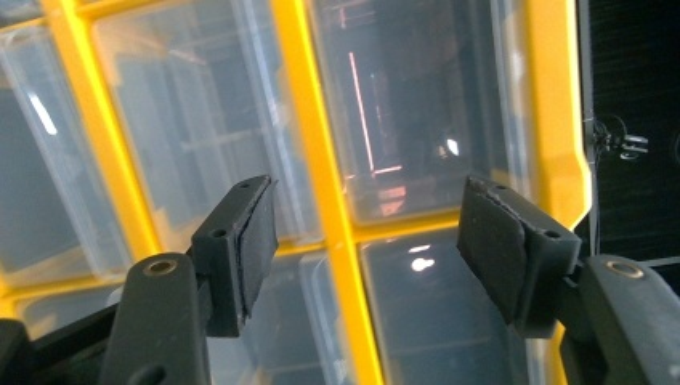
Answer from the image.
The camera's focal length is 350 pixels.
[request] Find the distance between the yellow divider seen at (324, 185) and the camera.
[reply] 6.1 inches
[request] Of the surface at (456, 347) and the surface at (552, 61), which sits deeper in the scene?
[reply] The surface at (456, 347)
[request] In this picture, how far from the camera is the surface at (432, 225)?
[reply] 6.4 inches
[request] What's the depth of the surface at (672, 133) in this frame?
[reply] 67.8 inches
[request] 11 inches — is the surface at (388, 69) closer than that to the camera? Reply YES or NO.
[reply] YES
